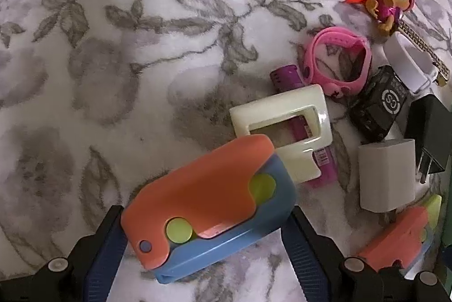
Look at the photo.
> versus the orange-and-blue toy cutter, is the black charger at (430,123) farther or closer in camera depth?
farther
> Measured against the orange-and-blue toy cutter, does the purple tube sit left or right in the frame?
right
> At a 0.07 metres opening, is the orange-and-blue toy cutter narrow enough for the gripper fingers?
yes
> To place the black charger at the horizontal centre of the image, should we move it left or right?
left
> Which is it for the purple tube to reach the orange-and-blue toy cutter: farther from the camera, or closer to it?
closer
